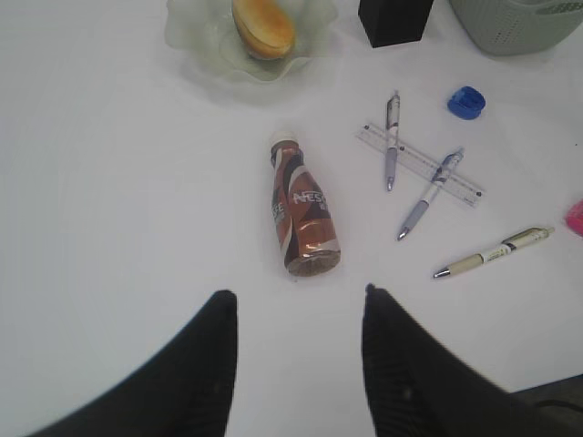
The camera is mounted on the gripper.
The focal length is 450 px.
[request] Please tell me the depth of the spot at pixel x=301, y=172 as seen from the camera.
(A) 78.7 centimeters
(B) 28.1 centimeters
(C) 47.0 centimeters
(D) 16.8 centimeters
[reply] (C) 47.0 centimeters
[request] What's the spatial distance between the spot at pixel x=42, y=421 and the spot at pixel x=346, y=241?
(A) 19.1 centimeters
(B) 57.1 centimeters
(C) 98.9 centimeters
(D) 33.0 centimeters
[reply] (D) 33.0 centimeters
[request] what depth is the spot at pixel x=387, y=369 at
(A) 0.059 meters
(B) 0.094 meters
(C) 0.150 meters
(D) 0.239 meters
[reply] (B) 0.094 meters
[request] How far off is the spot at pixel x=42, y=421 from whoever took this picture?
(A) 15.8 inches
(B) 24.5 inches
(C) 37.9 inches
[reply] (A) 15.8 inches
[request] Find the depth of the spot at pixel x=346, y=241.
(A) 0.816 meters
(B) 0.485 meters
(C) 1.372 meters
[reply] (B) 0.485 meters
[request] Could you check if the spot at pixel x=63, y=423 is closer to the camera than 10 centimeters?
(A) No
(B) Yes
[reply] (B) Yes
